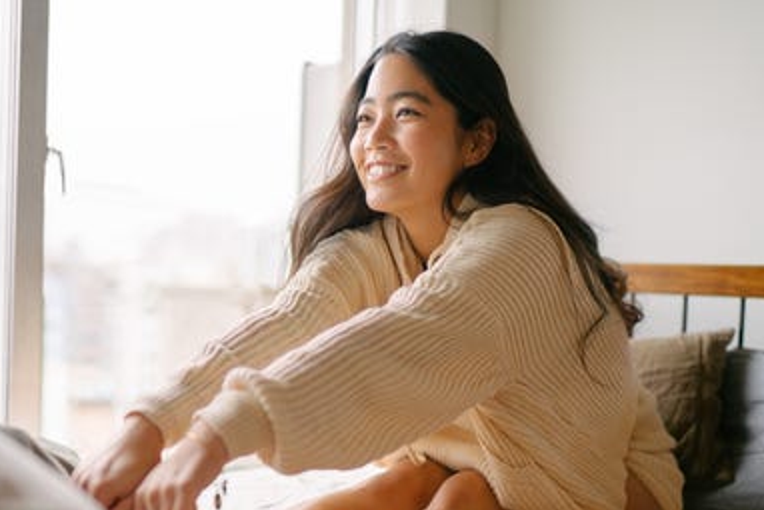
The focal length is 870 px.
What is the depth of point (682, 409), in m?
1.57
